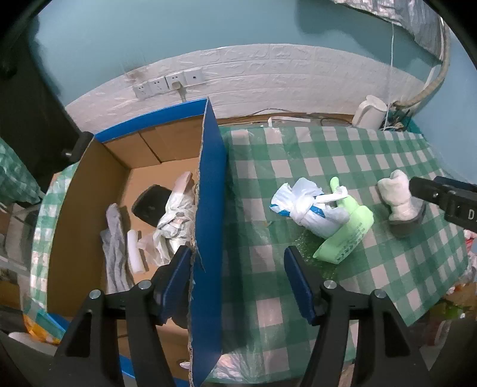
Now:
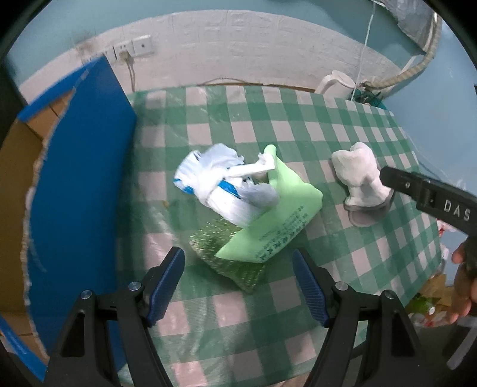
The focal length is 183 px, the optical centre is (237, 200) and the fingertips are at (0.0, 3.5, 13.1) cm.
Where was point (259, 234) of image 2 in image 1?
[336, 242]
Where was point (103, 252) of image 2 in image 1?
[219, 261]
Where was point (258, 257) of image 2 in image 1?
[336, 259]
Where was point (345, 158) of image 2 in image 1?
[388, 184]
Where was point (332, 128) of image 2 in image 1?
[376, 158]
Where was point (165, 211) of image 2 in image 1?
[266, 229]
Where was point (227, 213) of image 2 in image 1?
[317, 228]
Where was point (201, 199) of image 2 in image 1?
[296, 219]
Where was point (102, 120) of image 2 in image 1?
[216, 155]
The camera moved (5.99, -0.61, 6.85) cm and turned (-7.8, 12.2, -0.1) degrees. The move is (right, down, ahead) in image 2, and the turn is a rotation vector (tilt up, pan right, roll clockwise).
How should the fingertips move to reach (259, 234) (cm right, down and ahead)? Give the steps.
Match in image 1: (336, 242)
Lens distortion: too large to triangulate
Estimated depth ≈ 16.1 cm
Right of the camera = (x - centre x) × depth / focal length = (259 - 237) × 16.1 / 183 = 1.9 cm
Down from the camera = (y - centre y) × depth / focal length = (234 - 200) × 16.1 / 183 = 3.0 cm
From the fingertips = (right, down, depth) - fingertips = (1.9, 3.0, 16.1) - (0.0, 3.5, 13.1) = (1.9, -0.5, 3.0) cm
Would closing now pinch that exact spot? no
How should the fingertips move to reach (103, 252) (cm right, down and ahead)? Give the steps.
Match in image 1: (219, 261)
Lens distortion: too large to triangulate
Estimated depth ≈ 13.1 cm
Right of the camera ≈ -12.3 cm
Down from the camera ≈ 4.8 cm
From the fingertips = (right, down, depth) - fingertips = (-12.3, 4.8, 13.1) - (0.0, 3.5, 13.1) = (-12.3, 1.3, 0.0) cm
Would closing now pinch that exact spot? no
